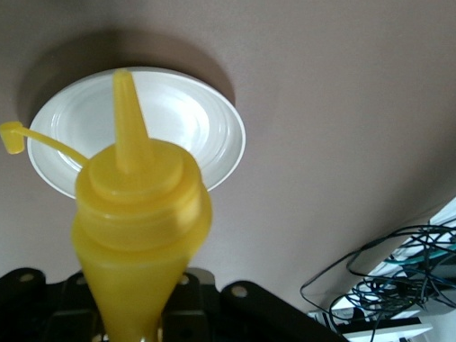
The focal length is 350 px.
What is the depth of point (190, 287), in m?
0.114
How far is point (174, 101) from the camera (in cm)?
30.8
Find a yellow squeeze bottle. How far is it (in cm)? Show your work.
Location: (141, 224)
Edges: (72, 228), (202, 182)
Size in pixels = √((202 − 72)² + (228 − 182)²) = 138 px
Physical size ≈ 3.9 cm
Distance from the camera = focal length × physical size / size in pixels = 350 × 3.9 / 138 = 9.9 cm
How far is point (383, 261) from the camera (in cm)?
70.9
